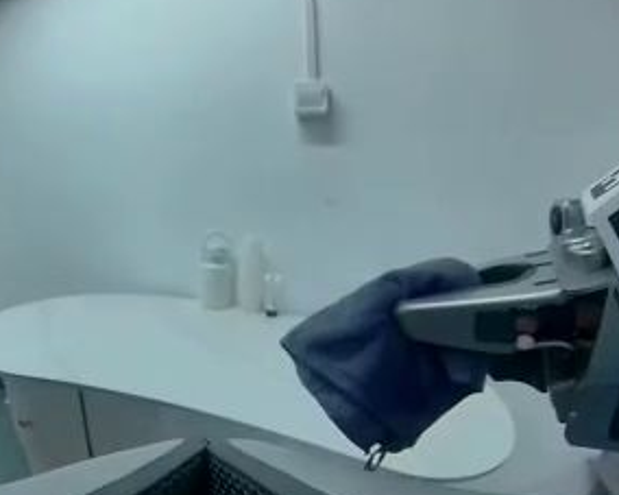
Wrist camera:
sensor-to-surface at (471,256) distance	33 in
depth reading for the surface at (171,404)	17 in
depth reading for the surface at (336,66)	33 in
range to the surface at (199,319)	31 in
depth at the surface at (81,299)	32 in
